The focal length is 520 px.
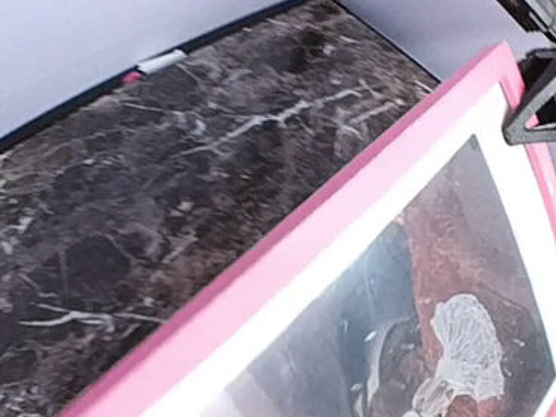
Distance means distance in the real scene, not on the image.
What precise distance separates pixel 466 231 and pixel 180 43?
472 mm

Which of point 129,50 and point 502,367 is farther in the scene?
point 129,50

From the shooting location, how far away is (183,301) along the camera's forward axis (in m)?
0.449

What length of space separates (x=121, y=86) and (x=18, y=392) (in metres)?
0.357

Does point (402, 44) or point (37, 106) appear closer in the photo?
point (37, 106)

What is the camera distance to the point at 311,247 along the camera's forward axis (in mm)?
259

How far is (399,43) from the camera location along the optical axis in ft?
2.757

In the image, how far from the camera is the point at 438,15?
0.768 meters

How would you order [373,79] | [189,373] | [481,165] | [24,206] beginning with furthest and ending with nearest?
[373,79] > [24,206] > [481,165] > [189,373]

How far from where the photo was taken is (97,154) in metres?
0.510

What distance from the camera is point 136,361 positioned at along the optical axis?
0.699ft

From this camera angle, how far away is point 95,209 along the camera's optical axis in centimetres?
47.5

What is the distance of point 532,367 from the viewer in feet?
1.292

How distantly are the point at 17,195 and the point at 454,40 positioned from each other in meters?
0.667

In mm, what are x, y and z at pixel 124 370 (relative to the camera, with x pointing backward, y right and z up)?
(-210, -66, -70)

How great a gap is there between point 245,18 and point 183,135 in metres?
0.267

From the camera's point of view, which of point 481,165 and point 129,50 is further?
point 129,50

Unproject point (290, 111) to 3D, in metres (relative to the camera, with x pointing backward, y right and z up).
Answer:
(-0.620, 0.016, 0.117)

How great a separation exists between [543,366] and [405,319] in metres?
0.204

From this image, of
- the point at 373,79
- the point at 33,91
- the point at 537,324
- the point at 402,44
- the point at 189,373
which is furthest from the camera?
the point at 402,44

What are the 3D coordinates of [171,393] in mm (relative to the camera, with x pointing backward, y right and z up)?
(-216, -47, -82)

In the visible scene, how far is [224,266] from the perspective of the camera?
479 millimetres

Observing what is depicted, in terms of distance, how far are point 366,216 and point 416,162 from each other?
0.052 m
